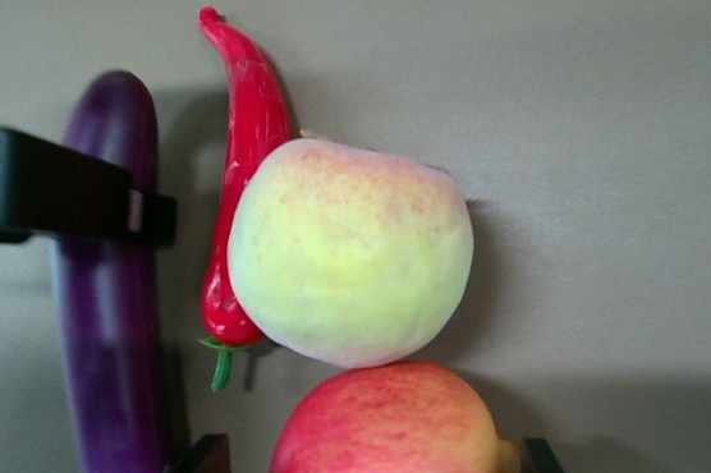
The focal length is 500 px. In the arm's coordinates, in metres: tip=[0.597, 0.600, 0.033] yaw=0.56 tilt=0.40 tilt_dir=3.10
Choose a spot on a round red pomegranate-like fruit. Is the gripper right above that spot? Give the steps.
Round red pomegranate-like fruit: pixel (390, 472)
Spot straight below the gripper: (379, 447)
Error right in the picture ≈ 0.015 m
Error up in the picture ≈ 0.001 m
Picture right, in the arm's axes = (cos(yaw), sin(yaw)) = (cos(0.56), sin(0.56)) = (0.847, 0.531)
Picture up, in the arm's axes = (-sin(yaw), cos(yaw)) = (-0.531, 0.847)
Move = error right × picture right + error up × picture up = 0.015 × (0.847, 0.531) + 0.001 × (-0.531, 0.847) = (0.012, 0.009) m
Goal = tip + move = (0.597, 0.600) + (0.012, 0.009) = (0.609, 0.609) m
Length of the move = √(0.012² + 0.009²) = 0.015 m
Lined up (within 0.02 m)? 0.015 < 0.02, so yes
